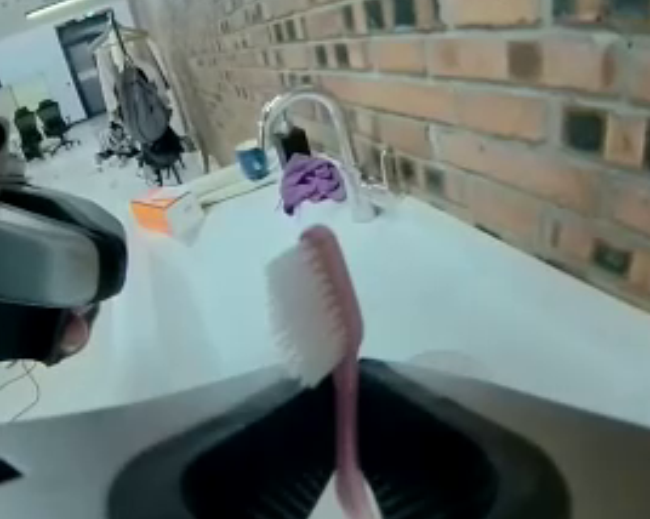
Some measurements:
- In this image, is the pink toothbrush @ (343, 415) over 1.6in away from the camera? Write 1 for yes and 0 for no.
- 1
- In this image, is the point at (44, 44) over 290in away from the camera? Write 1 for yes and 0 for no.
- 0
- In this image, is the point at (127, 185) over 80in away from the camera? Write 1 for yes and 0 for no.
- 1
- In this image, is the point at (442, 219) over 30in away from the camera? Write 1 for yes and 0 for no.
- 0
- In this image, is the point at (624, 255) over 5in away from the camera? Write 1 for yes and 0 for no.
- 1
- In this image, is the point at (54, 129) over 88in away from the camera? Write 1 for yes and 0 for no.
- 1
